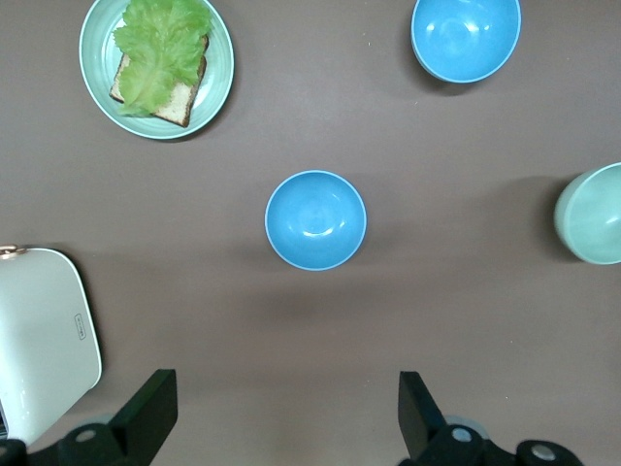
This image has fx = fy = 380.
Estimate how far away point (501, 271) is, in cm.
56.8
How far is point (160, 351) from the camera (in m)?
0.588
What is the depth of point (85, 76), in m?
0.484
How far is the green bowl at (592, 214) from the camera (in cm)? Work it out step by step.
True size: about 12.2 cm
Opposite edges: (587, 172), (587, 261)
Size in the image = 261 - 172 = 89 px
Distance = focal length * true size / size in the image = 380 * 12.2 / 89 = 52.1 cm
